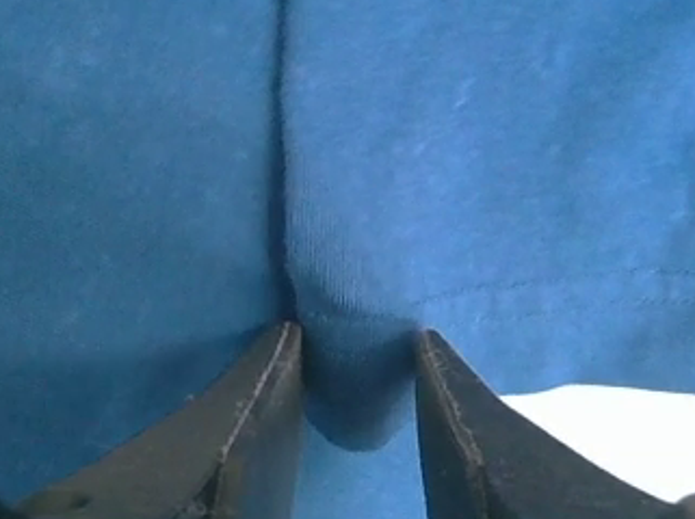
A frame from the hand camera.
The sideways correction needed to align the end effector with the navy cloth at x=585, y=46 is 1.6 in to the right.
The approach-axis offset between the TCP and the navy cloth at x=585, y=46 is 1.6 in.
